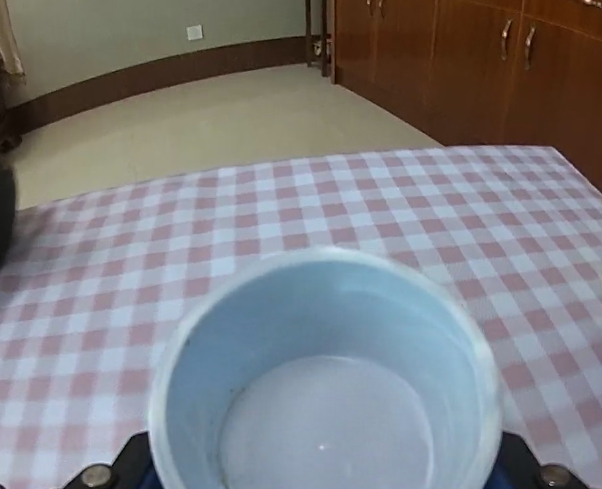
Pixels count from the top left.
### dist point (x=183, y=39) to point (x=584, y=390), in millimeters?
2449 mm

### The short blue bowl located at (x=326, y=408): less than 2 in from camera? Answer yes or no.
no

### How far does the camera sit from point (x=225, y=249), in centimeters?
24.1 cm

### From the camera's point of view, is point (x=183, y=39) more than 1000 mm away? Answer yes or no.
yes

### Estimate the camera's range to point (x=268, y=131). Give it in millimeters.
1561 mm

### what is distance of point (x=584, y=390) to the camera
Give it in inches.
5.7 in

